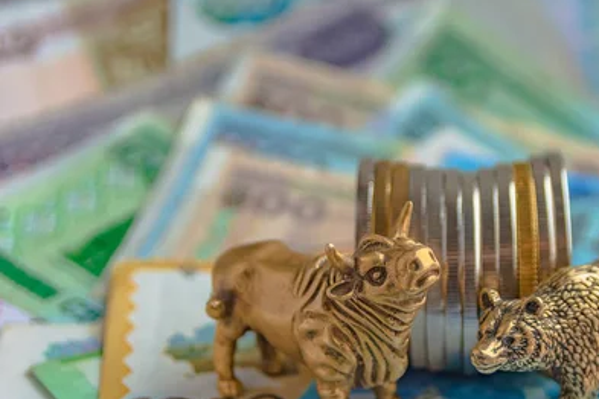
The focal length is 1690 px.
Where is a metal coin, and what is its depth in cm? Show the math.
Pixel: (453, 271)
Edges: (453, 171), (453, 370)
Size in pixels = 370 − 171 = 199 px
True size ≈ 2.6 cm
Distance from the camera = focal length × true size ÷ size in pixels = 1690 × 2.6 ÷ 199 = 22.1 cm
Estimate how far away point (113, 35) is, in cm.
30.6
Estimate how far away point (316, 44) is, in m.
0.306
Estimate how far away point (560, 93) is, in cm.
30.3
